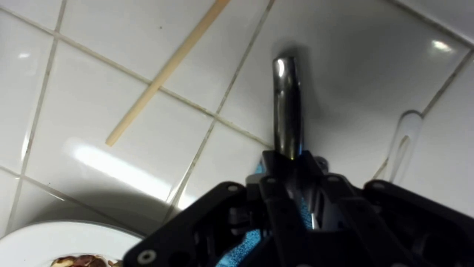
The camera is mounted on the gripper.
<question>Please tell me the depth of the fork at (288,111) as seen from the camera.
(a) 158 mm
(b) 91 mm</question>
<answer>(a)</answer>
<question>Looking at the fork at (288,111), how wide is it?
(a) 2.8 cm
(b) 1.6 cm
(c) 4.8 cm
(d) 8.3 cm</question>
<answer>(b)</answer>
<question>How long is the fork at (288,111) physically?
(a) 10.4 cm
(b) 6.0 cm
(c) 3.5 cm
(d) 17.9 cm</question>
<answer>(b)</answer>
